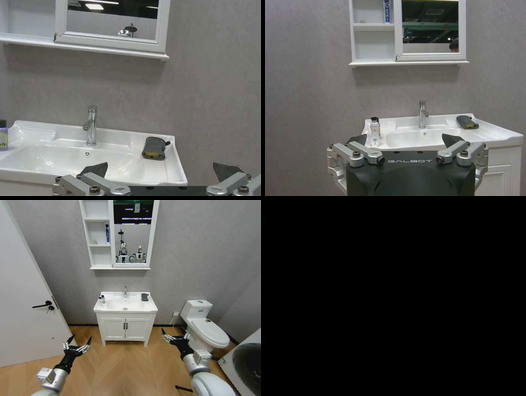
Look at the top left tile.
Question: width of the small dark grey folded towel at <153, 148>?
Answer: To grasp the small dark grey folded towel at <153, 148>, the gripper must open about 9.3cm.

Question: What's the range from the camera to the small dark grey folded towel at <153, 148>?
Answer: By my estimate, the small dark grey folded towel at <153, 148> is 98.0cm from the camera.

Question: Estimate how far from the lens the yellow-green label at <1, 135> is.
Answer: The camera sees the yellow-green label at <1, 135> at a depth of 85.4cm.

